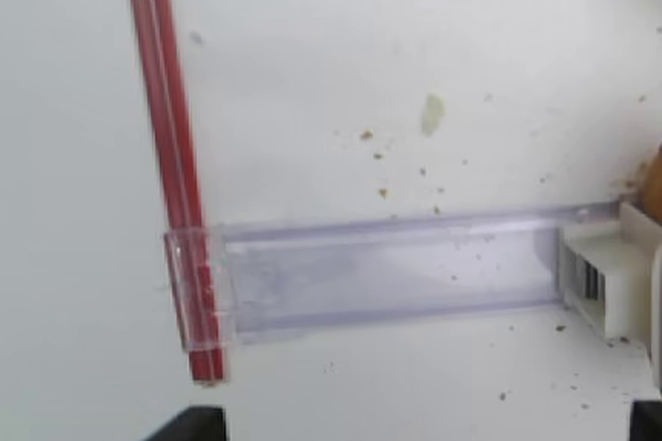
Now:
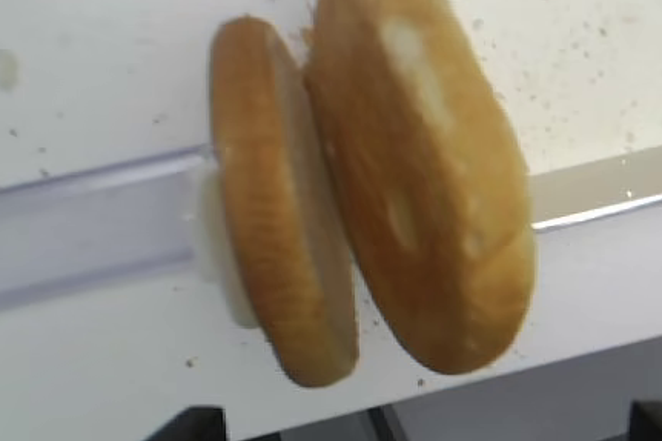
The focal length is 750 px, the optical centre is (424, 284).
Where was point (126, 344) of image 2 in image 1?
[454, 369]
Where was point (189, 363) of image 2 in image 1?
[502, 396]
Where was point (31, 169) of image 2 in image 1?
[427, 205]
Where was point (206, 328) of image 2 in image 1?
[525, 366]
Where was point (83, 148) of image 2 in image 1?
[474, 194]
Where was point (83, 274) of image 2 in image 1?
[439, 302]
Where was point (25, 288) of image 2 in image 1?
[388, 306]
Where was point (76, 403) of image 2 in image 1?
[396, 414]
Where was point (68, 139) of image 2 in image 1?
[465, 184]
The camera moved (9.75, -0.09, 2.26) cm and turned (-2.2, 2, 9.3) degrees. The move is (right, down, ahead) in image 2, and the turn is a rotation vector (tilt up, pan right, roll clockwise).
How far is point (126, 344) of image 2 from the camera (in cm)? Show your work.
Same point in image 1: (454, 369)
Lens distortion: small
Corrected for the turn = (454, 369) rotated by (2.2, -2, -9.3) degrees = (439, 336)
Shift in x = 439 - 126 = 313 px
Pixels from centre = 439 - 424 = 15 px
Depth = (focal length * move right - pixels from centre * move ahead) / shift = (750 * 9.75 - 15 * 2.26) / 313 = (7312.5 - 33.9) / 313 = 7278.6 / 313 = 23.3 cm
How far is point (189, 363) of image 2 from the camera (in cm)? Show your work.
Same point in image 1: (502, 396)
Lens distortion: small
Corrected for the turn = (502, 396) rotated by (2.2, -2, -9.3) degrees = (490, 355)
Shift in x = 490 - 189 = 301 px
Pixels from centre = 490 - 424 = 66 px
Depth = (focal length * move right - pixels from centre * move ahead) / shift = (750 * 9.75 - 66 * 2.26) / 301 = (7312.5 - 149.16) / 301 = 7163.34 / 301 = 23.8 cm
